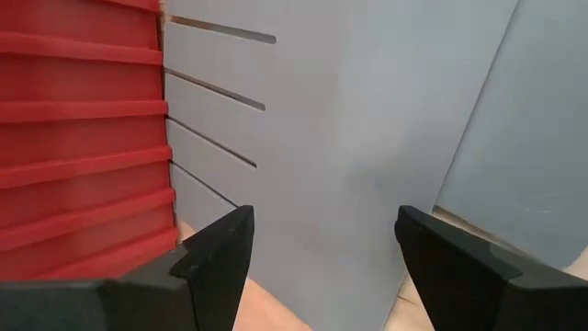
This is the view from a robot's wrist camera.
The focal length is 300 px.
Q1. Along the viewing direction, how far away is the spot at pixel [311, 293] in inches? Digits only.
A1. 6.2

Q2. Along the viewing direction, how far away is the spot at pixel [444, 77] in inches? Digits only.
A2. 3.9

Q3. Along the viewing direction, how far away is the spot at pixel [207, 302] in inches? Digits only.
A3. 2.6

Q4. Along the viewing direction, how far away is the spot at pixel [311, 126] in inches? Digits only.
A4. 5.4

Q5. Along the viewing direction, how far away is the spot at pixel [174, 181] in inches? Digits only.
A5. 8.8

